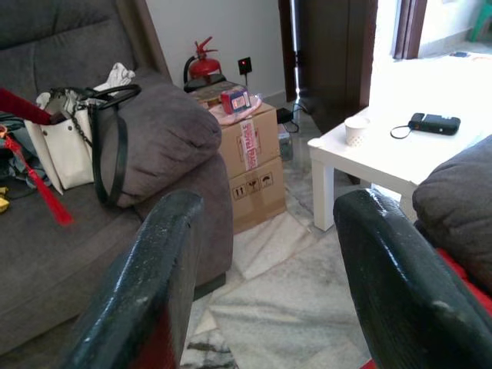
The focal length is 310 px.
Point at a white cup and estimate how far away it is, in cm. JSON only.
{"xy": [356, 124], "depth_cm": 84.3}
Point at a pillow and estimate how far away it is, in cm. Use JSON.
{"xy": [453, 200], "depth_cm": 37.8}
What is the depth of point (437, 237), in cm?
40.3
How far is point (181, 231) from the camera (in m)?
0.073
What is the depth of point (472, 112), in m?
0.923
